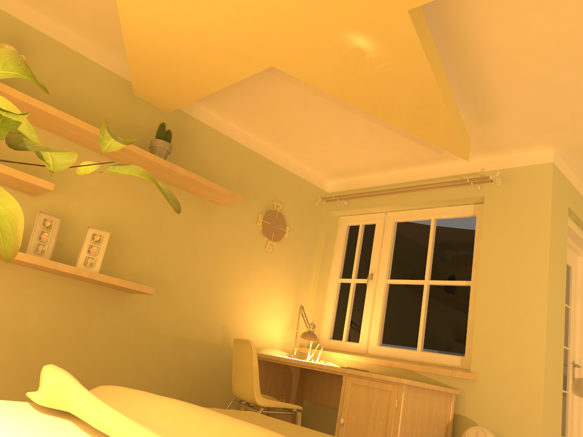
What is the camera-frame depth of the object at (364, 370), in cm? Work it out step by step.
Edge pixels: (342, 366), (391, 374)
Real size across the view ~ 33.6 cm
Size in the image = sqrt((391 - 342)**2 + (374 - 366)**2) = 50 px
Focal length ~ 500 px
Depth = focal length * real size / size in the image = 500 * 33.6 / 50 = 336.0 cm
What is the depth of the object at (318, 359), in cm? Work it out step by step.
Edge pixels: (321, 347), (336, 366)
Real size across the view ~ 19.2 cm
Size in the image = sqrt((336 - 321)**2 + (366 - 347)**2) = 24 px
Depth = focal length * real size / size in the image = 500 * 19.2 / 24 = 400.0 cm
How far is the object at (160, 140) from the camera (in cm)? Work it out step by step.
Edge pixels: (165, 123), (150, 152)
Real size across the view ~ 21.9 cm
Size in the image = sqrt((165 - 150)**2 + (152 - 123)**2) = 33 px
Depth = focal length * real size / size in the image = 500 * 21.9 / 33 = 331.8 cm
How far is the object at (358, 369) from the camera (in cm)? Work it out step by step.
Edge pixels: (345, 367), (369, 371)
Real size across the view ~ 16.3 cm
Size in the image = sqrt((369 - 345)**2 + (371 - 367)**2) = 24 px
Depth = focal length * real size / size in the image = 500 * 16.3 / 24 = 339.6 cm
